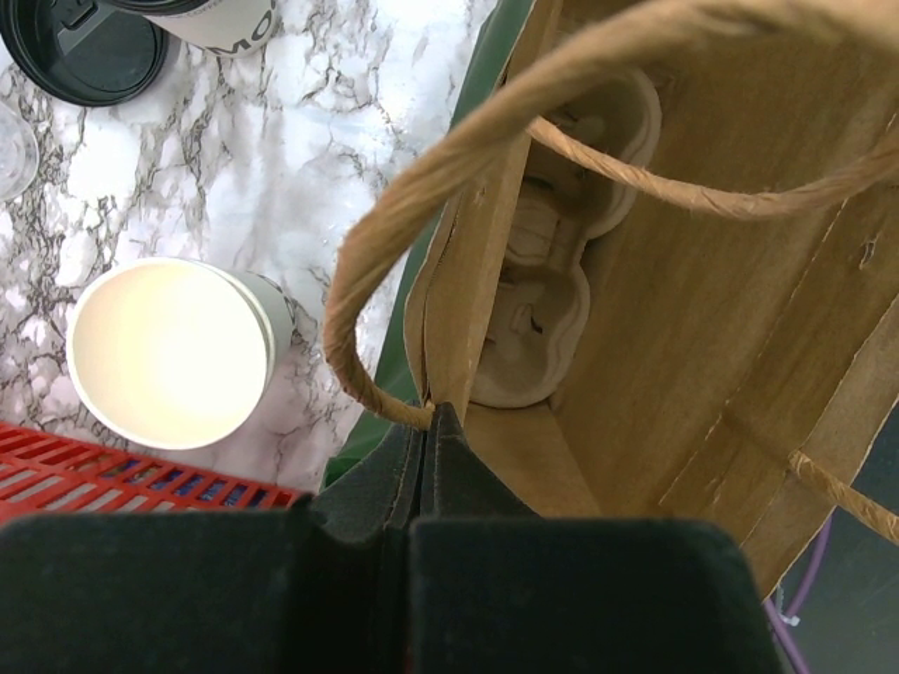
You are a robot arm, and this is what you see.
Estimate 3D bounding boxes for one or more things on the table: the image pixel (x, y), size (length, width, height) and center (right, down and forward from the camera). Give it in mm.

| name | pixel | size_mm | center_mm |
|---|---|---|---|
| white paper cup | [165, 353] | [87, 86, 125] | [-129, -1, 309] |

